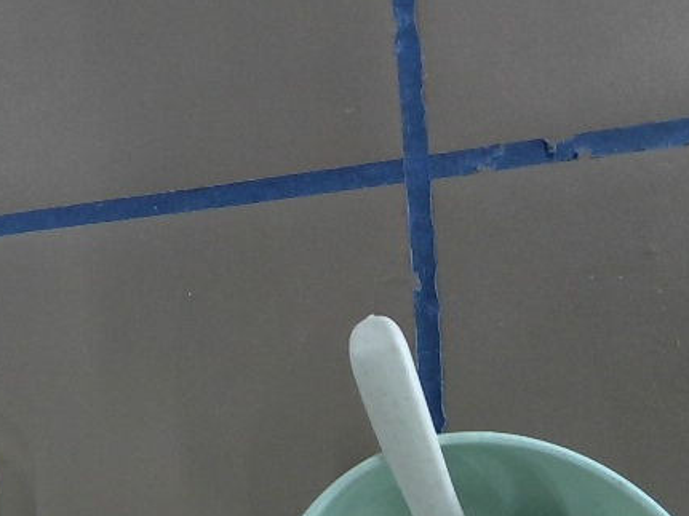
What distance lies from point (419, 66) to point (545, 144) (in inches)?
2.35

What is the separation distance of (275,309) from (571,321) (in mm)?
114

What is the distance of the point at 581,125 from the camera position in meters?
0.276

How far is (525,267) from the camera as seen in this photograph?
0.894 ft

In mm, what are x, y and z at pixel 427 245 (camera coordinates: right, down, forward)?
(32, -5, 284)

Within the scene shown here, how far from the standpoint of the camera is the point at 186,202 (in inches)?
12.50

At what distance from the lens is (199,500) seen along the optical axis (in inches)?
11.52

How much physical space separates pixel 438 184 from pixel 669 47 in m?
0.095

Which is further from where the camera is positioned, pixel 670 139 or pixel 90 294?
pixel 90 294

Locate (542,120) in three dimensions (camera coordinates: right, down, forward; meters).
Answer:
(0.074, -0.051, 0.280)

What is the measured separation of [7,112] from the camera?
354 millimetres

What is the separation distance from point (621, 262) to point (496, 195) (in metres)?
0.051

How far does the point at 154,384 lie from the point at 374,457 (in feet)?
0.403

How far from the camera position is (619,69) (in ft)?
0.904

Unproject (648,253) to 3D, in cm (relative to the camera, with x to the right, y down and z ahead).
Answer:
(10.7, -0.2, 26.1)

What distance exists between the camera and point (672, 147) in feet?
0.870

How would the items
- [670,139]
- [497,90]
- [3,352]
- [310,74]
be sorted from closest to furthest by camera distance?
1. [670,139]
2. [497,90]
3. [310,74]
4. [3,352]

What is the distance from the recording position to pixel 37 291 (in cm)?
33.2

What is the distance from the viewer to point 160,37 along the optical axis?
13.22 inches

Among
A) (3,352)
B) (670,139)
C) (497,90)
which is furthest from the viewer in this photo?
(3,352)

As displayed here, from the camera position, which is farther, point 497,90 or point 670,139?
point 497,90

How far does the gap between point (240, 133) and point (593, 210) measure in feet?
0.480

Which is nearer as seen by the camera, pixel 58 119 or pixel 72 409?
pixel 72 409
